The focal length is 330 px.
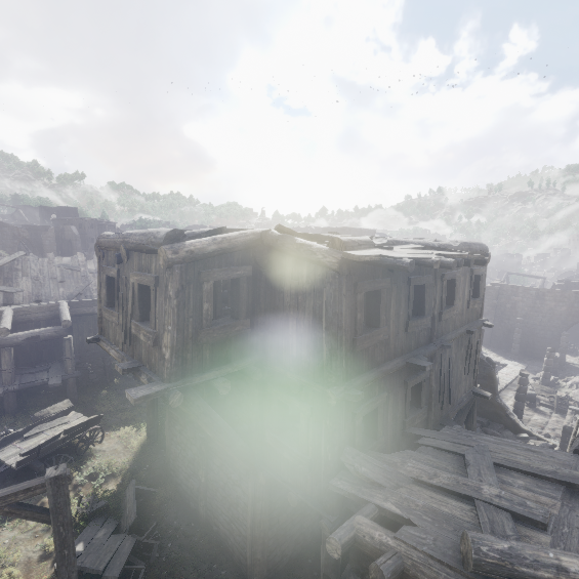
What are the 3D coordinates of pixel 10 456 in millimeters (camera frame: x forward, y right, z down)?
(10978, -9415, 5663)

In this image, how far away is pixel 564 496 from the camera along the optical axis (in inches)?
214

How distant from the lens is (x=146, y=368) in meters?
7.26

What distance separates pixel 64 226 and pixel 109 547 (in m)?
60.2

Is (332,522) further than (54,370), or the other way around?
(54,370)

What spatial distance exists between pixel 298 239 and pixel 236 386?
4251 mm

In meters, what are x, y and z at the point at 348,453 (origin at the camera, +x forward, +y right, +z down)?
(6.49, 1.20, 3.31)

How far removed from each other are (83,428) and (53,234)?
4011 centimetres

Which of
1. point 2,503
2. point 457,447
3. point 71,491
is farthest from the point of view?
point 71,491

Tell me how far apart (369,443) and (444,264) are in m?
4.43

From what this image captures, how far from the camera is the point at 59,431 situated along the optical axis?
11.8 m

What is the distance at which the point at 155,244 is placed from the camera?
21.5ft

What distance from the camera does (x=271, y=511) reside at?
28.0 ft

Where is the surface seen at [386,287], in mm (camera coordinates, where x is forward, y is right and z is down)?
(7432, 2216, -35)

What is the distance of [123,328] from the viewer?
322 inches

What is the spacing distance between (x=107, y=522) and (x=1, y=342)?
32.1ft

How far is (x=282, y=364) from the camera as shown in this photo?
746 cm

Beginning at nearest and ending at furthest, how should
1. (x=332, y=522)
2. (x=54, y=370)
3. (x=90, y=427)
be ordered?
(x=332, y=522)
(x=90, y=427)
(x=54, y=370)

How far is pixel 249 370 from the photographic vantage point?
757 cm

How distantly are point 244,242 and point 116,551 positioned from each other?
8828 mm

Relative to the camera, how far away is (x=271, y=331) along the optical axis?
7704 millimetres

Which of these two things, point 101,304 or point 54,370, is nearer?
point 101,304

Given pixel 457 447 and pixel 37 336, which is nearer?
pixel 457 447
